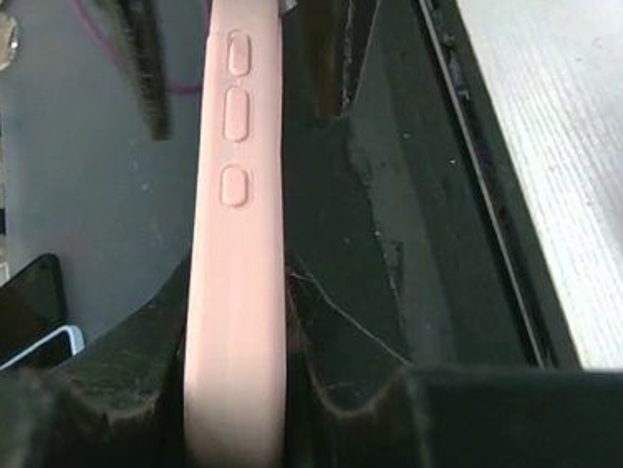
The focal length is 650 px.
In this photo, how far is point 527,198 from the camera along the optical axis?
0.343 meters

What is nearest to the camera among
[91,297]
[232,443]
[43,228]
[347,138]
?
[232,443]

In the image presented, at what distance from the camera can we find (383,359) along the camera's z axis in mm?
87

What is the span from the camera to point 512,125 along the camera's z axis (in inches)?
13.82

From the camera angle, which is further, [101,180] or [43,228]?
[43,228]

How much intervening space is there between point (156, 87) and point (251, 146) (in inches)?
1.36

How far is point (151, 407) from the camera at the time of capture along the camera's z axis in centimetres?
6.1

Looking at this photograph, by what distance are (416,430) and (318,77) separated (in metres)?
0.110

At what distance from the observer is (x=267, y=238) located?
0.092m

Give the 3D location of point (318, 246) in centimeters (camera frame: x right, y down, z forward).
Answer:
(0.4, 0.7, 42.1)

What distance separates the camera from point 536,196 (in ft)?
1.119

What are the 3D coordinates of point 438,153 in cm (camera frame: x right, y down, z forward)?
(7.1, -4.6, 37.6)

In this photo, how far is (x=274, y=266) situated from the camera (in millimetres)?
91

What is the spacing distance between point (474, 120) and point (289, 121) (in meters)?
0.132

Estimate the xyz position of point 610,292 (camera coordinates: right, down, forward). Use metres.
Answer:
(0.138, 0.027, 0.317)

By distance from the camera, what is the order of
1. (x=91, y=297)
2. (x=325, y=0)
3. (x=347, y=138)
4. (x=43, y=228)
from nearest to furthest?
(x=325, y=0)
(x=347, y=138)
(x=91, y=297)
(x=43, y=228)

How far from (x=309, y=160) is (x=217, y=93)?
0.331 m

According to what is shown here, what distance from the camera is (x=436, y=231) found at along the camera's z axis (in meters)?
0.373

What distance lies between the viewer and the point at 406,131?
1.278ft

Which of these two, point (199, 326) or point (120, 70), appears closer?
point (199, 326)

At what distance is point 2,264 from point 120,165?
222 millimetres

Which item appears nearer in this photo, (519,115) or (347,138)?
(519,115)

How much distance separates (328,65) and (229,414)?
0.252ft
